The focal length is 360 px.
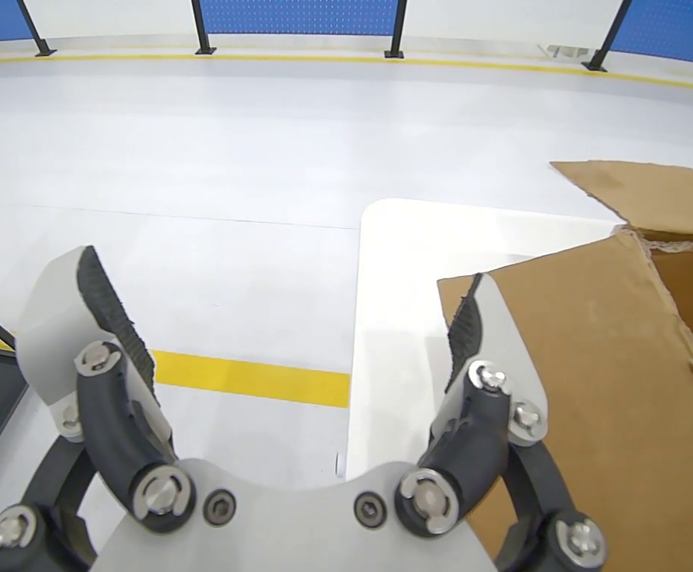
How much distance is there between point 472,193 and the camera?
166.7 cm

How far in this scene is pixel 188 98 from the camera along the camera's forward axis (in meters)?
2.04

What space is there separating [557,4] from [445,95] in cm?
108.2

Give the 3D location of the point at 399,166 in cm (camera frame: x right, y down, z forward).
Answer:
(25.5, -57.8, 175.0)

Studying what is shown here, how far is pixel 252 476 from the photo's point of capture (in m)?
0.90

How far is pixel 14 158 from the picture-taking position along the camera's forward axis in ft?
5.06

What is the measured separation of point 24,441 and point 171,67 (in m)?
2.53

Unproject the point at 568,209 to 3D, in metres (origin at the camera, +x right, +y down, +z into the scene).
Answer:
(0.965, -0.334, 1.665)

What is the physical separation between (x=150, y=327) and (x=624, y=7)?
3502 mm

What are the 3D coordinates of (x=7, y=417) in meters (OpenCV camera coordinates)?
(-0.887, 0.355, 0.808)

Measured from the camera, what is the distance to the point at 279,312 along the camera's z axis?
1.19m

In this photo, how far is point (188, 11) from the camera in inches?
91.45

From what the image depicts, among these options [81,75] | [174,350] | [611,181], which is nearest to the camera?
[611,181]

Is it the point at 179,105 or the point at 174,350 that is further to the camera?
the point at 179,105

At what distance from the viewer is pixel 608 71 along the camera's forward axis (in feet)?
8.99

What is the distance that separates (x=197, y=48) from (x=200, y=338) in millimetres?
2584

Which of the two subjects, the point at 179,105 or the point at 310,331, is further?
the point at 179,105

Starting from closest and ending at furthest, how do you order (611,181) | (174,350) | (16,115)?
(611,181), (174,350), (16,115)

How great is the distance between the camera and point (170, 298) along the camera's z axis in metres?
1.17

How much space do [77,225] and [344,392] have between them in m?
1.26

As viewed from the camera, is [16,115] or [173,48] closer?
[16,115]

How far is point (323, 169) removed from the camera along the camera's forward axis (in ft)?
5.52

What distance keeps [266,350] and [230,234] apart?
530 mm
